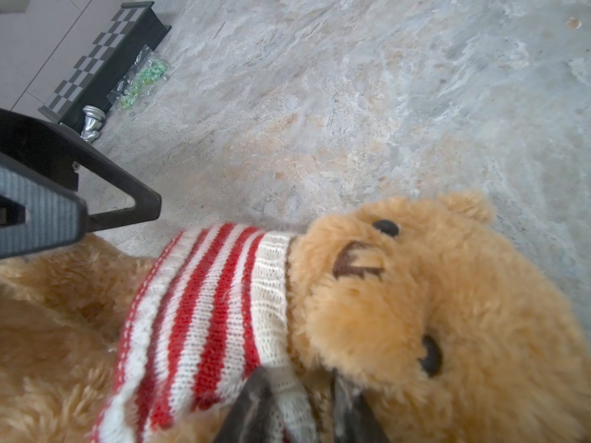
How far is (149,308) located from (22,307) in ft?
0.191

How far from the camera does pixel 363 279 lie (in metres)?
0.083

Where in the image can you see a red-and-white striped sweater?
(204, 306)

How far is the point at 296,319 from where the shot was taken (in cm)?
9.4

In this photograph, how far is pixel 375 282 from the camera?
0.081 metres

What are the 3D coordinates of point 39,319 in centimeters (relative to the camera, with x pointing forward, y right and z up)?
(10.8, -11.4, -4.1)

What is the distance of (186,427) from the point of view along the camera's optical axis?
77 millimetres

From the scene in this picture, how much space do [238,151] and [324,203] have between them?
122mm

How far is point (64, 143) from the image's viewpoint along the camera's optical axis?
0.454ft

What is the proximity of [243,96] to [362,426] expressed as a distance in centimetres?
32.0

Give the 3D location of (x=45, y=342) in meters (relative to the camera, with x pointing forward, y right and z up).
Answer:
(0.103, -0.107, -0.048)

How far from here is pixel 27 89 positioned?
1.759 feet

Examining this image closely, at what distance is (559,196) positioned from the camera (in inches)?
5.84

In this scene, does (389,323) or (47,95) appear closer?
(389,323)

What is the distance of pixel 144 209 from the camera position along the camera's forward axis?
0.151 m

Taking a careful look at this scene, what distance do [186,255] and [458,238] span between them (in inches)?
4.80

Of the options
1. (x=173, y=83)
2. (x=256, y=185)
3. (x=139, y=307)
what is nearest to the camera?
(x=139, y=307)

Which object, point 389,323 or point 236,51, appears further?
point 236,51
